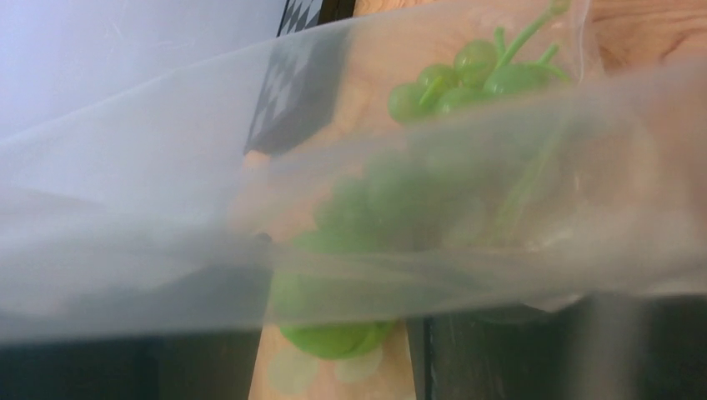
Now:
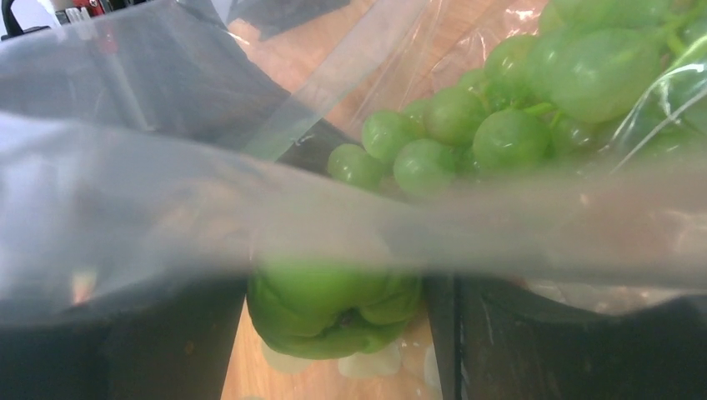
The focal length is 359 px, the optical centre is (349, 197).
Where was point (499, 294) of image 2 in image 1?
on the gripper
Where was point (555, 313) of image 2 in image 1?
on the gripper
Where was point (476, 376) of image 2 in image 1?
on the gripper
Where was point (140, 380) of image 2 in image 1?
on the gripper
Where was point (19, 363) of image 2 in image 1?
on the gripper
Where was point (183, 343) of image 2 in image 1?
on the gripper
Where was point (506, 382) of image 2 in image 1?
on the gripper
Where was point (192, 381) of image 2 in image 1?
on the gripper
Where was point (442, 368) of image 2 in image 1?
on the gripper
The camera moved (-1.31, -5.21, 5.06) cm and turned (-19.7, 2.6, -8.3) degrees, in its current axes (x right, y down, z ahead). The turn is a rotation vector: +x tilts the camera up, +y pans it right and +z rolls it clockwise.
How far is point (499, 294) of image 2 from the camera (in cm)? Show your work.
Match in image 1: it moves with the camera, so can't triangulate
Depth by eye ≈ 8.2 cm
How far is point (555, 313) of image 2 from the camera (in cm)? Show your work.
Match in image 1: it moves with the camera, so can't triangulate
Depth by eye ≈ 6.6 cm
